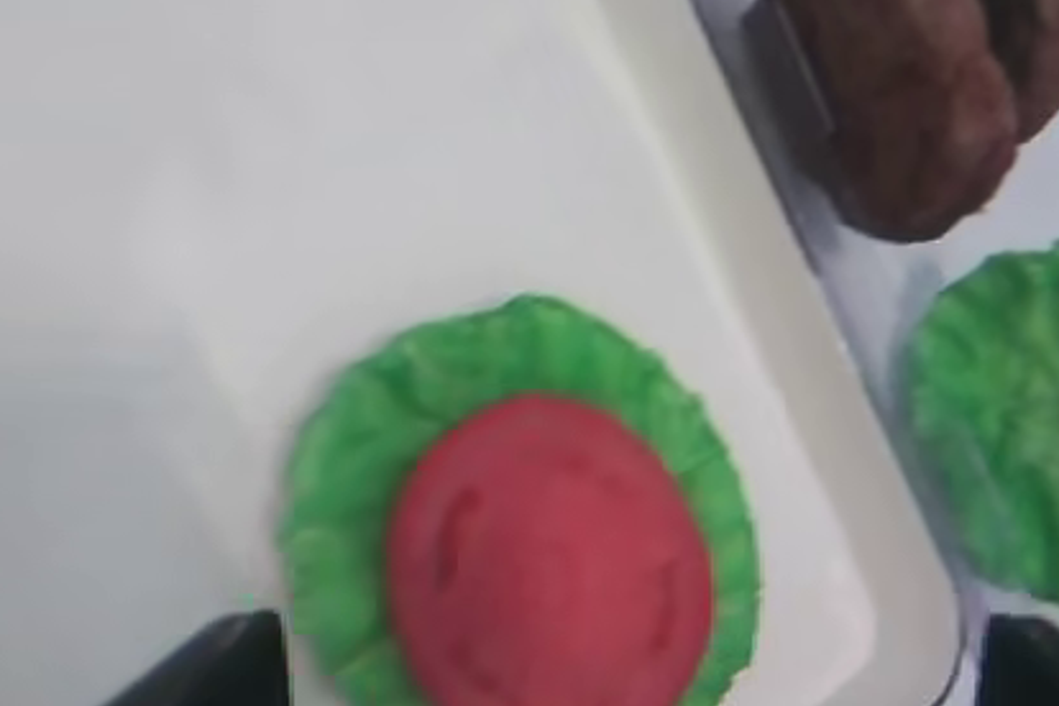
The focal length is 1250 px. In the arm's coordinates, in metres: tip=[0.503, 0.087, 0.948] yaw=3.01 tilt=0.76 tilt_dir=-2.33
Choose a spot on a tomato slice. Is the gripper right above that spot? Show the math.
Tomato slice: at (551, 581)
Spot straight below the gripper: (232, 662)
Error right in the image ≈ 0.052 m
Error up in the image ≈ 0.015 m
Image right, in the arm's axes = (cos(yaw), sin(yaw)) = (cos(3.01), sin(3.01)) = (-0.991, 0.131)
Image up, in the arm's axes = (-sin(yaw), cos(yaw)) = (-0.131, -0.991)
Move = error right × image right + error up × image up = 0.052 × (-0.991, 0.131) + 0.015 × (-0.131, -0.991) = (-0.053, -0.008) m
New position = tip + move = (0.503, 0.087) + (-0.053, -0.008) = (0.450, 0.079) m
Length of the move = √((-0.053)² + (-0.008)²) = 0.054 m
Lined up (within 0.02 m)? 0.054 ≥ 0.02, so no
